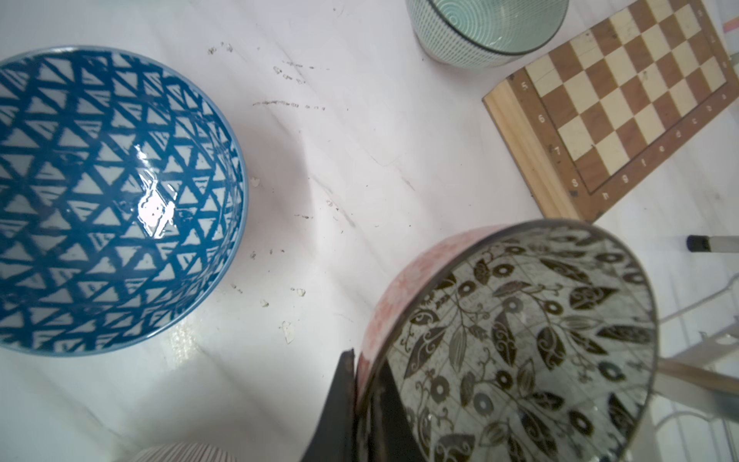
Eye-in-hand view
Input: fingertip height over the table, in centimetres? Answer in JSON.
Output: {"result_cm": 8.4}
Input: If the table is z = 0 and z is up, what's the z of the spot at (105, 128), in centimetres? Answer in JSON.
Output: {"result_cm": 2.3}
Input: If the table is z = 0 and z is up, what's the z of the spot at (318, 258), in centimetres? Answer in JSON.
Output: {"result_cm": 0.0}
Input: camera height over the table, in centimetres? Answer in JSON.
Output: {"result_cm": 18.1}
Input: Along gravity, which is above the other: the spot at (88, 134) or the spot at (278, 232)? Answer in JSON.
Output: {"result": "spot at (88, 134)"}
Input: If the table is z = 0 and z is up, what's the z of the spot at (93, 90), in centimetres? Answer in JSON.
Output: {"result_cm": 4.1}
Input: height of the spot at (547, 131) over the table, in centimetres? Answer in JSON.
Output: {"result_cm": 3.1}
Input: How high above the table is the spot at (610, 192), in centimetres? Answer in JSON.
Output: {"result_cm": 3.1}
